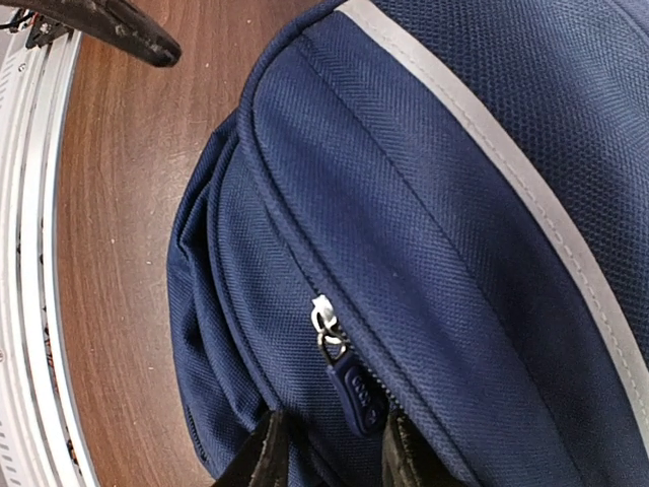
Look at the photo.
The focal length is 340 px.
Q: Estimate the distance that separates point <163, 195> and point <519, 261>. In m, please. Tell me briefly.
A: About 0.198 metres apart.
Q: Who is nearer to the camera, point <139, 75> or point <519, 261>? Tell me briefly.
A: Point <519, 261>, it seems.
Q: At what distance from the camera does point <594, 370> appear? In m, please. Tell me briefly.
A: Approximately 0.065 metres.
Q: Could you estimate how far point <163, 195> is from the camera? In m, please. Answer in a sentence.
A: It's 0.199 metres away.
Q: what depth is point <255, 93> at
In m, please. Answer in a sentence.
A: The depth is 0.083 metres.
